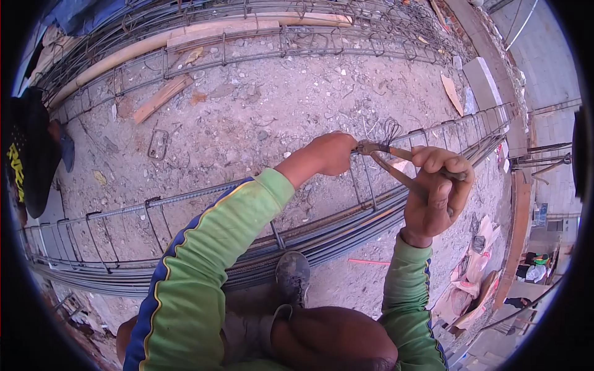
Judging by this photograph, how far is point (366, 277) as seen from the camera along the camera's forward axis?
56.1cm

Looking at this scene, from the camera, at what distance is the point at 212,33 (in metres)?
0.516

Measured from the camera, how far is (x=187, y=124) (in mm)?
538

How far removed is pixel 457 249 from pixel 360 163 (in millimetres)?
840

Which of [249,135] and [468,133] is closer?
[249,135]

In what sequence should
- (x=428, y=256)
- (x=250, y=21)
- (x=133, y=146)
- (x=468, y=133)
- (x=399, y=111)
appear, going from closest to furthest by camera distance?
1. (x=428, y=256)
2. (x=133, y=146)
3. (x=250, y=21)
4. (x=399, y=111)
5. (x=468, y=133)

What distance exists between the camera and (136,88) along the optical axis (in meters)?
0.491

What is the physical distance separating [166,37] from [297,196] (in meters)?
0.737

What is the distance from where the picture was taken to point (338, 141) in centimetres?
32.6

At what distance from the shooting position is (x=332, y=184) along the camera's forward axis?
2.018 feet

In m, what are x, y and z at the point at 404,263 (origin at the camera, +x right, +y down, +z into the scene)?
(0.178, 0.177, 0.240)

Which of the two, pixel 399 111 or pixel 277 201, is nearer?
pixel 277 201

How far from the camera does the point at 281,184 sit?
25.5cm

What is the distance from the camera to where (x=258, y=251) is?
1.433 feet

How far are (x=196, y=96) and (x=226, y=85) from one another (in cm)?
11.0

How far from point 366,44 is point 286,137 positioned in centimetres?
58.7

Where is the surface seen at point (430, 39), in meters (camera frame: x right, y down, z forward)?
(0.876, -0.766, 0.843)

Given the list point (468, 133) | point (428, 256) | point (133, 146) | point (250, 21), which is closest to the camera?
point (428, 256)

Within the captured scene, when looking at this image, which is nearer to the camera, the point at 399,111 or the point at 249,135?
the point at 249,135

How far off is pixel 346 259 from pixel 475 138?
1.134 m

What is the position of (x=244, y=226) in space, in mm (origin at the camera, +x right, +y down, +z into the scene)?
(-65, 87, 217)

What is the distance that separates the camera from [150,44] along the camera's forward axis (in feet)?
1.514

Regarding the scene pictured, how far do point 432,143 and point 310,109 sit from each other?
23.98 inches
